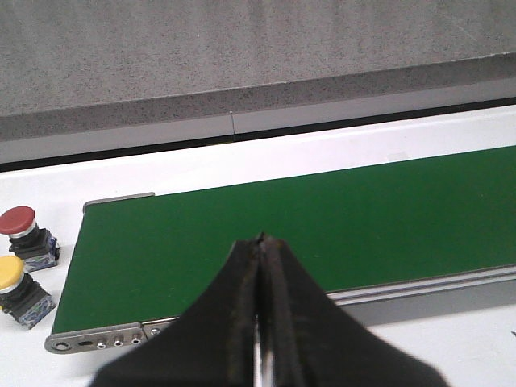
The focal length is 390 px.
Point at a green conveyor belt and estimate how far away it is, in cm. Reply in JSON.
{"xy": [405, 221], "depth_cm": 38.8}
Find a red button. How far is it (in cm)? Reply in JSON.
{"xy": [18, 218], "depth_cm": 42.0}
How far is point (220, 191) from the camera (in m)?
0.44
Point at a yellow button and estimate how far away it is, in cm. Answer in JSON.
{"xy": [11, 265], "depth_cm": 37.5}
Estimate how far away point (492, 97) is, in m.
0.62
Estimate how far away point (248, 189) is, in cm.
43.7
